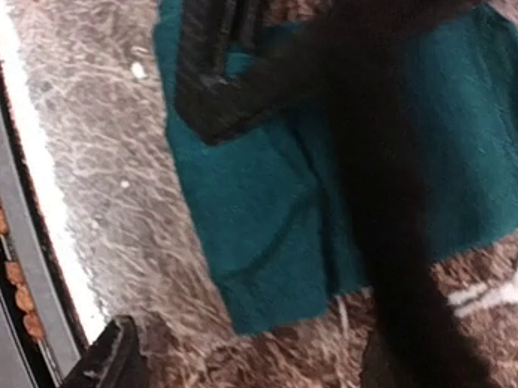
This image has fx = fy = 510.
Tell me the gap between the fingertips and the plain dark teal-green fabric sock.
Answer: Looks like 0.049 m.
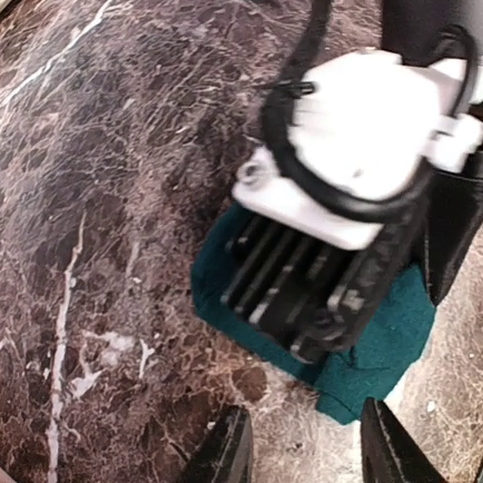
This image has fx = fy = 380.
Tell me the gap between the fingertips and the dark teal-green fabric sock.
Answer: Looks like 0.061 m.
